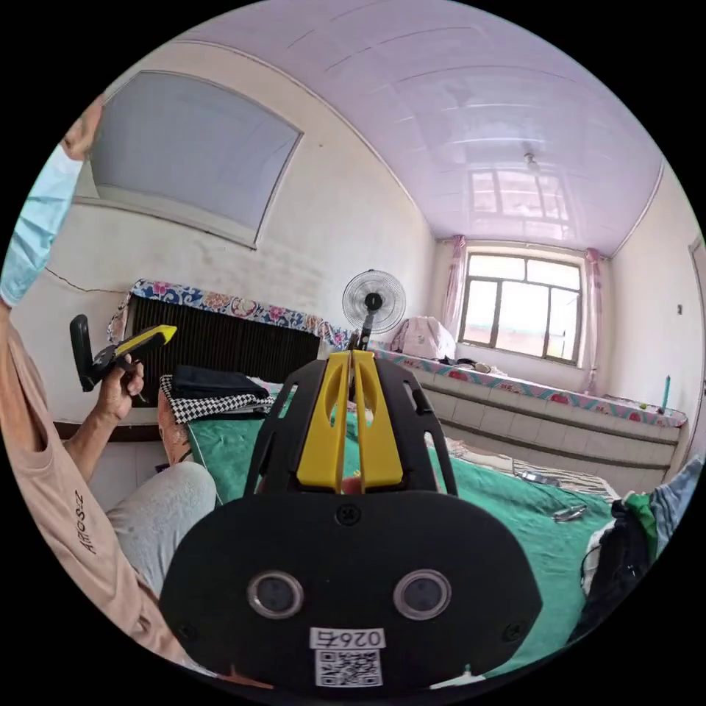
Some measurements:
From where the camera is, is the point at (354,313) the more distant one compared to the point at (219,479)?
a) No
b) Yes

b

Is it the point at (419,447) or the point at (332,194) that's closer to the camera?
a) the point at (419,447)
b) the point at (332,194)

a

Depth reading at the point at (373,211)?
a) 8.99 m
b) 4.28 m
c) 2.04 m

c

Check which of the point at (277,432) and the point at (472,274) is farther from the camera.
a) the point at (472,274)
b) the point at (277,432)

a

